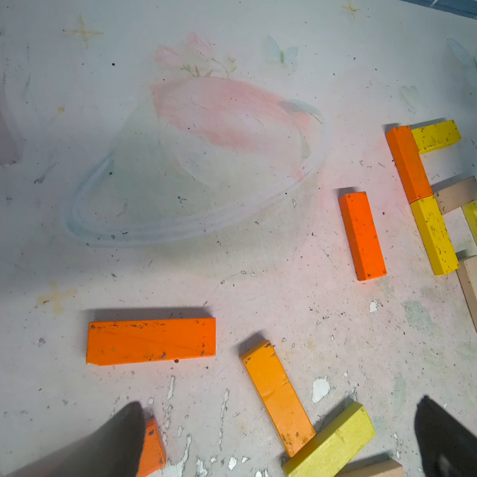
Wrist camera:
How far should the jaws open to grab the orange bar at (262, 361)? About 27 mm.
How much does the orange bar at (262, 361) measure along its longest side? That's around 88 mm.
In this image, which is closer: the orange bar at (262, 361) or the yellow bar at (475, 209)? Closer: the orange bar
